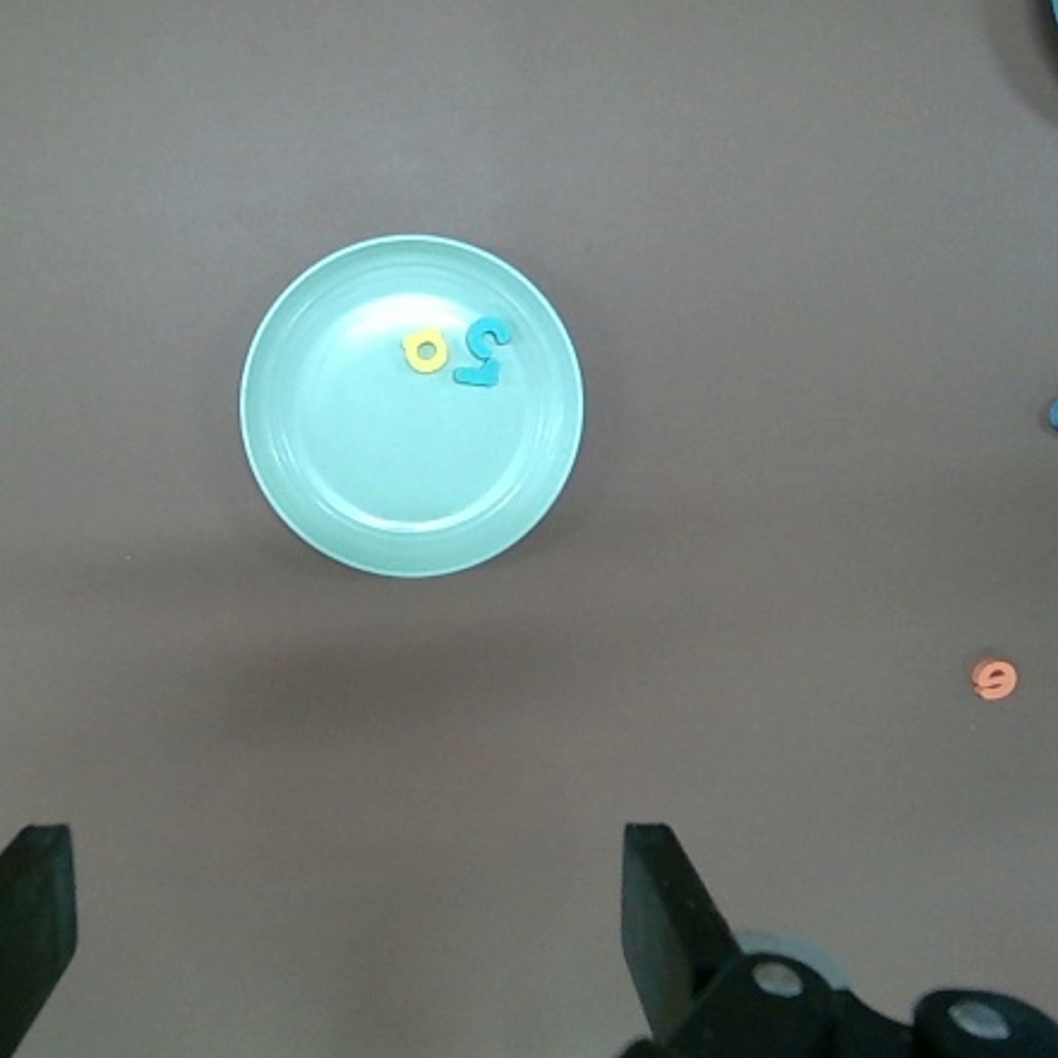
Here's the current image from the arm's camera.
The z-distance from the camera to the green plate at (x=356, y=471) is 56.2 centimeters.
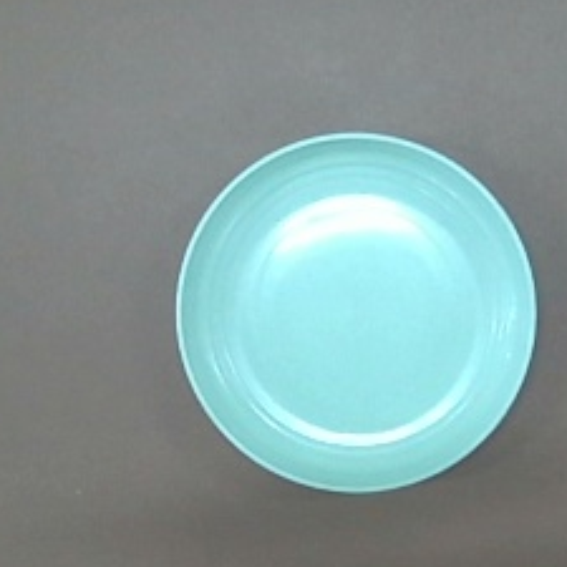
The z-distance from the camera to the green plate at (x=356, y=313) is 55.7 centimeters.
